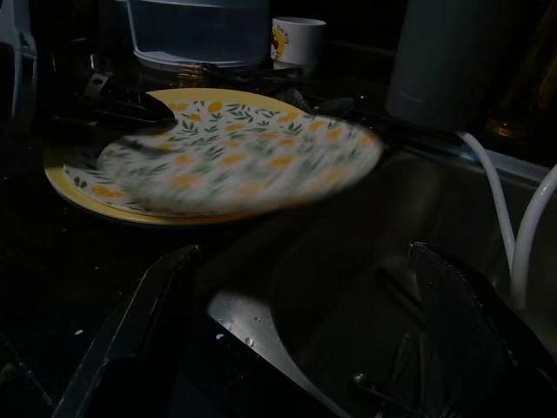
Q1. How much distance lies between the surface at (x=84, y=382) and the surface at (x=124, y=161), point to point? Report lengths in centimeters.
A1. 20.8

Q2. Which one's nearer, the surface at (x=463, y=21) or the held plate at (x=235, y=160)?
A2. held plate at (x=235, y=160)

